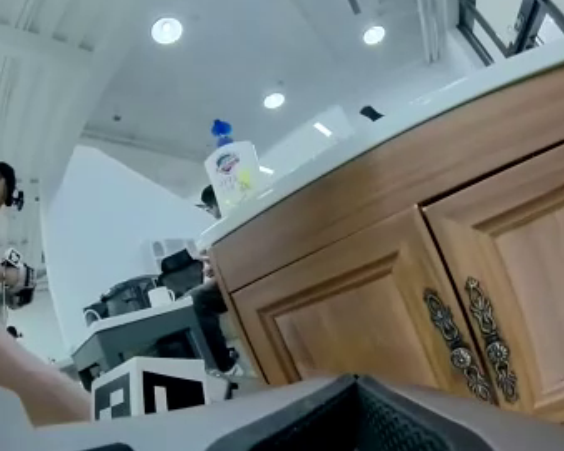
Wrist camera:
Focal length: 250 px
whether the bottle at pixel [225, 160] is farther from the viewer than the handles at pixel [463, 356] Yes
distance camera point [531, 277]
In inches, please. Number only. 6.0
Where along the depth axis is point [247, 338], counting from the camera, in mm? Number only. 345
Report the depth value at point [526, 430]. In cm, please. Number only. 3.3
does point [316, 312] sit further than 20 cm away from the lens Yes
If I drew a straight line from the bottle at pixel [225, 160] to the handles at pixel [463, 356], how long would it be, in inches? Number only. 17.6
